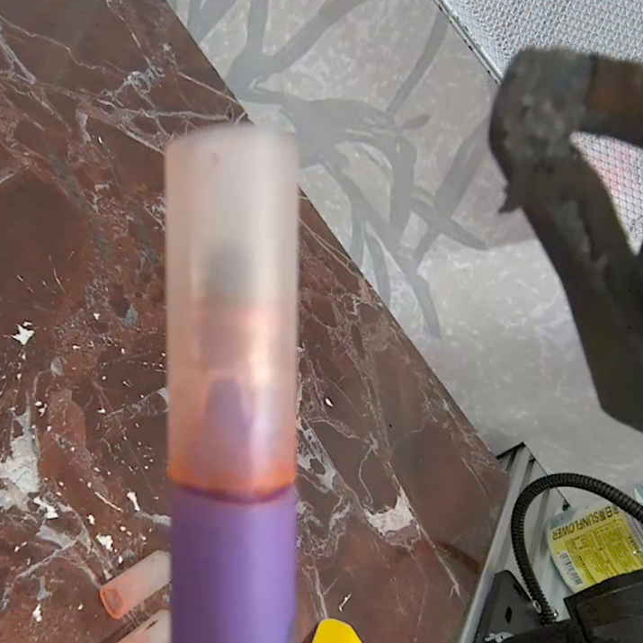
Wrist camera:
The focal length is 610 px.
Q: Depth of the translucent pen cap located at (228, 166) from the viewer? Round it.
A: 6 centimeters
